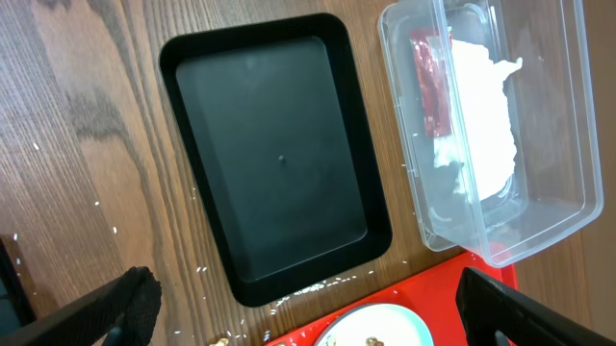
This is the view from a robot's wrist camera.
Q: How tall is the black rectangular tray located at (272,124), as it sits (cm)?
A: In this pose, the height of the black rectangular tray located at (272,124) is 2.5 centimetres.
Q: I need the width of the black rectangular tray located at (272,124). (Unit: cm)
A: Measured across, the black rectangular tray located at (272,124) comes to 19.6 centimetres.
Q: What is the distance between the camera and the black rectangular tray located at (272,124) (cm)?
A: The black rectangular tray located at (272,124) is at a depth of 34.8 centimetres.
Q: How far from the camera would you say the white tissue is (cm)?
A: In camera coordinates, the white tissue has a depth of 41.9 centimetres.
